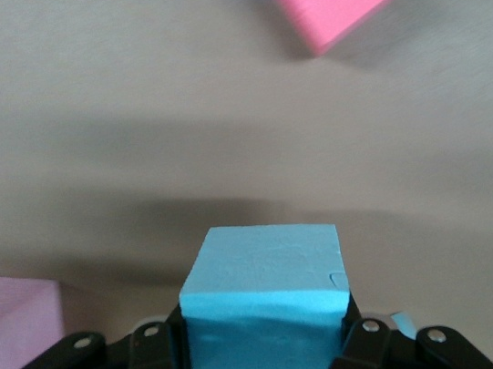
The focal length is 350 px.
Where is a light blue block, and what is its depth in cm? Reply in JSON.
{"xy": [264, 293], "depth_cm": 12.4}
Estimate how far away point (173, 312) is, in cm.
12.6
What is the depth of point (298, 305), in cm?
12.4
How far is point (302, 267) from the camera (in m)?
0.139
